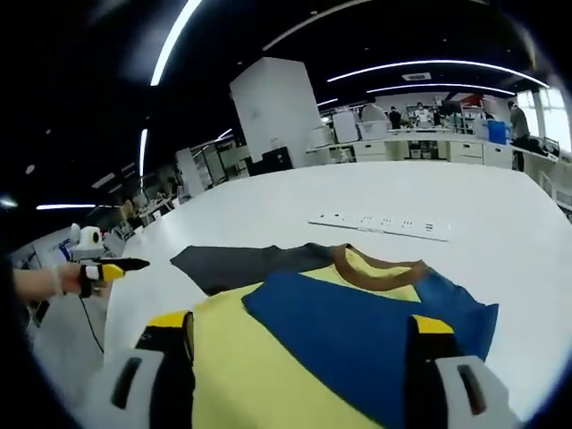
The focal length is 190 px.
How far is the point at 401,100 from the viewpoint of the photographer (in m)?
4.064

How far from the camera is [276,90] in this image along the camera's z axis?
7.346 feet

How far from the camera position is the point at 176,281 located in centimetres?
33.7

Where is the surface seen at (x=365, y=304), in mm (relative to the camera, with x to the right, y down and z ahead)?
(74, 83, 185)

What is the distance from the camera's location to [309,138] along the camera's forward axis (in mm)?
2385

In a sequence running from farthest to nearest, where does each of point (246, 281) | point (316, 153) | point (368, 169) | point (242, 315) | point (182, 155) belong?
point (182, 155) > point (316, 153) > point (368, 169) > point (246, 281) > point (242, 315)

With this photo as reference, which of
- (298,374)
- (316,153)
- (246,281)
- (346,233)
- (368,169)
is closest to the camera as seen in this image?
(298,374)

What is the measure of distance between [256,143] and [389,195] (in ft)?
9.202

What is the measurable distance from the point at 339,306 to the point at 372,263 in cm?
8.2

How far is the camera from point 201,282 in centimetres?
31.0

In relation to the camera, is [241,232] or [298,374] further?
[241,232]

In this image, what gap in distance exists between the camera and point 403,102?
4059mm

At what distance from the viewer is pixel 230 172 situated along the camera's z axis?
4.950m

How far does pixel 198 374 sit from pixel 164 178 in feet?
19.737

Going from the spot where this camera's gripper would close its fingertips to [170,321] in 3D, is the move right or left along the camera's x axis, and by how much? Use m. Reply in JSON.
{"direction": "left", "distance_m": 0.081}

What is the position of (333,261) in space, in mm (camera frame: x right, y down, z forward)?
(52, 48, 264)

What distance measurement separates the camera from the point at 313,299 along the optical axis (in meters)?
0.214

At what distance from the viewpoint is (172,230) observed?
751mm

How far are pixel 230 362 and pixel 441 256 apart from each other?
0.981 ft

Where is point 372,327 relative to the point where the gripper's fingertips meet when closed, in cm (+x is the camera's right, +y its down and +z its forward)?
(6.2, 4.2, 2.8)

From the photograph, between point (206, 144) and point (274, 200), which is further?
point (206, 144)

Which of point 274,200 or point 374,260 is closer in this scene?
point 374,260

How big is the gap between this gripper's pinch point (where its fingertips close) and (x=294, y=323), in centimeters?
8.0

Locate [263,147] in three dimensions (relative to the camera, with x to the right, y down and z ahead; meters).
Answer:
(-0.537, -1.275, 2.730)

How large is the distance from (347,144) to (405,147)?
2.387m

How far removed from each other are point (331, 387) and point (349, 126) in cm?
232.7

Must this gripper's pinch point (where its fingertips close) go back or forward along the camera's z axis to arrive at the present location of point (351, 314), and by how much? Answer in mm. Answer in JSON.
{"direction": "forward", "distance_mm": 51}
